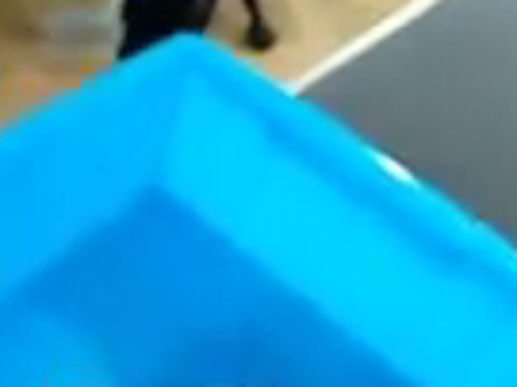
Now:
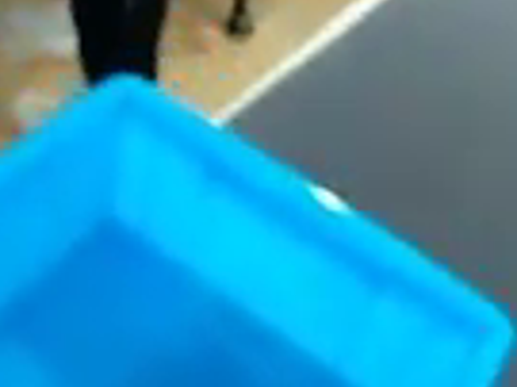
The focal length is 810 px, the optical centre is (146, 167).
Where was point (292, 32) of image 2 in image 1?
[334, 46]
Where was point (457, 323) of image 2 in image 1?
out of view
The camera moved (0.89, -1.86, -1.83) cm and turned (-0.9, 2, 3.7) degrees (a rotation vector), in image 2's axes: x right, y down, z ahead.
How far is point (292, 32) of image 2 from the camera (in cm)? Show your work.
In image 1: (334, 46)
Lens distortion: too large to triangulate
Depth ~ 170.2 cm
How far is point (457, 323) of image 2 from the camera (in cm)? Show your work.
In image 1: out of view, so can't triangulate
Depth ~ 24.5 cm
